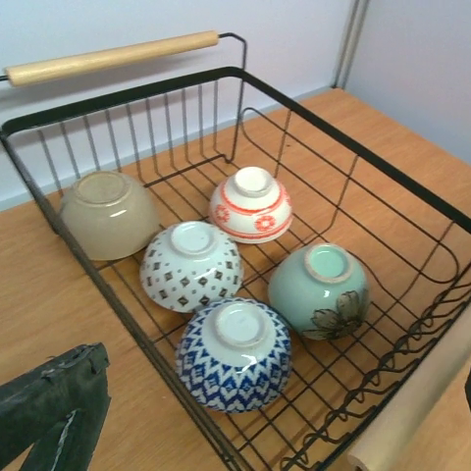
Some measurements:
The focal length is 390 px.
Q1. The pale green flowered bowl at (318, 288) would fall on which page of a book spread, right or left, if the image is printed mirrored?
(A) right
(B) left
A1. (B)

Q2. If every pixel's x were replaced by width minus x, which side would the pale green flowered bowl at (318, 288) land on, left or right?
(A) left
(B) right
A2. (A)

